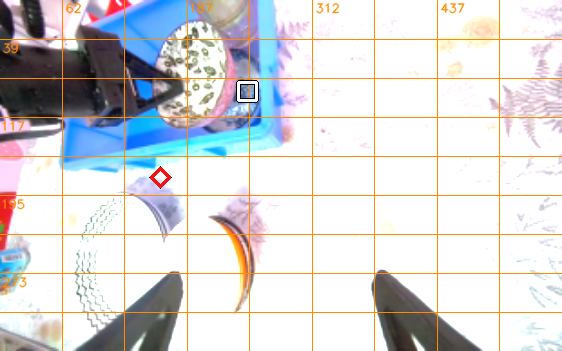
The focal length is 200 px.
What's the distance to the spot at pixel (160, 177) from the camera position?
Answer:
About 376 mm.
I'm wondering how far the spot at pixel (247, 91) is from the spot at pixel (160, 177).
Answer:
About 226 mm.
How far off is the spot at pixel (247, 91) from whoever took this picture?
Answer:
About 317 mm.
